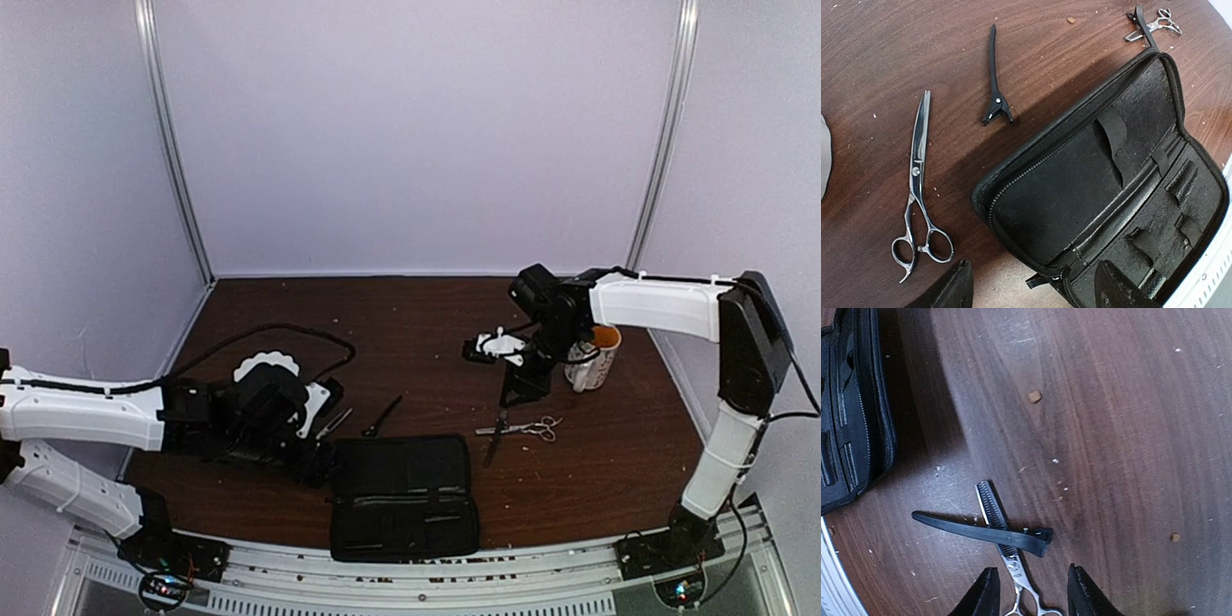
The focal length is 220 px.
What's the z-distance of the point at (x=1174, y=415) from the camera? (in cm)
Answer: 15.0
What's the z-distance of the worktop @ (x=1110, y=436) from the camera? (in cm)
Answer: 15.4
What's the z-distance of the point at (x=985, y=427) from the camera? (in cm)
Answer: 15.8
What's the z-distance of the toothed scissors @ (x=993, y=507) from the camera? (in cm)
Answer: 15.6
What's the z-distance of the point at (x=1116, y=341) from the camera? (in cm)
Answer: 15.0
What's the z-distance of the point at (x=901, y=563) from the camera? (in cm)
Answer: 16.7
